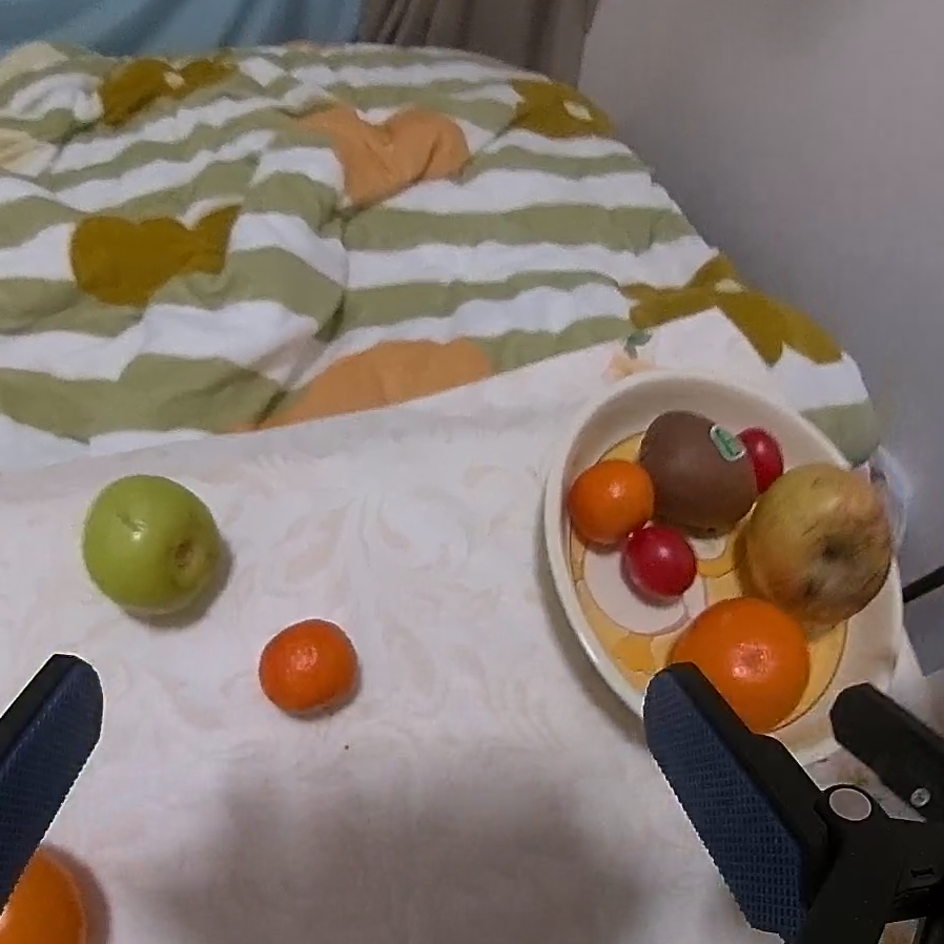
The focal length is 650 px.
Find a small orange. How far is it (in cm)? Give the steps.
Pixel: (308, 667)
Endpoints: (261, 685), (357, 653)
Apparent size = sqrt((357 - 261)^2 + (685 - 653)^2) = 101 px
Actual size: about 3.5 cm
Depth = focal length * actual size / apparent size = 650 * 3.5 / 101 = 22.5 cm
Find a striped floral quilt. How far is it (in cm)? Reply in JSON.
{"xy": [171, 278], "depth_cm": 57.6}
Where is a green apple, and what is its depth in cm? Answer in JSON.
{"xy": [152, 542], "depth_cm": 21.9}
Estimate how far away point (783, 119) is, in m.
0.68
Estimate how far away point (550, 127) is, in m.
0.85
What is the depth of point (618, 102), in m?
1.02
